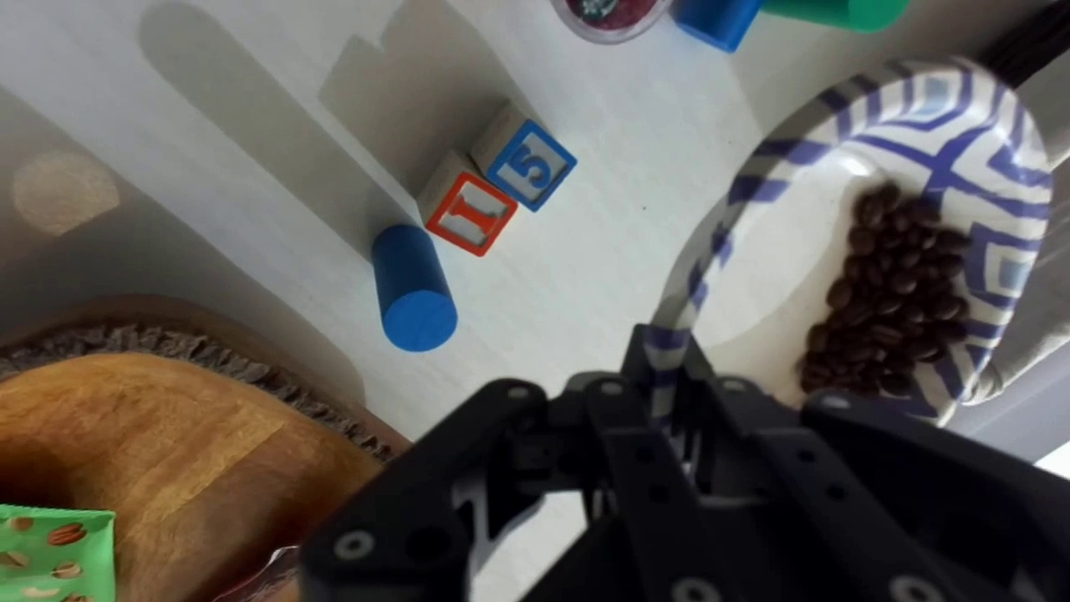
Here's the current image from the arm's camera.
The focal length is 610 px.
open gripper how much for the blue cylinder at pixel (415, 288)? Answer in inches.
1.1 inches
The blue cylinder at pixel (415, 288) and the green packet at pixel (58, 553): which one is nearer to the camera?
the blue cylinder
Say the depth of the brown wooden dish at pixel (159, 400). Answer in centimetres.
27.2 centimetres
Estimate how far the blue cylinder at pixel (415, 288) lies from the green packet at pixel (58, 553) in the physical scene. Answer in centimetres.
20.8 centimetres
